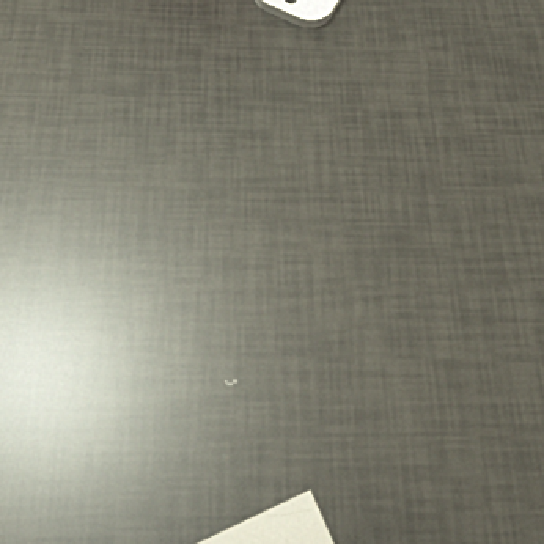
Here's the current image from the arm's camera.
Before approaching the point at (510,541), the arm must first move 0.054 m right and 0.040 m down.
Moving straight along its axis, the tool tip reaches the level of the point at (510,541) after 0.042 m.
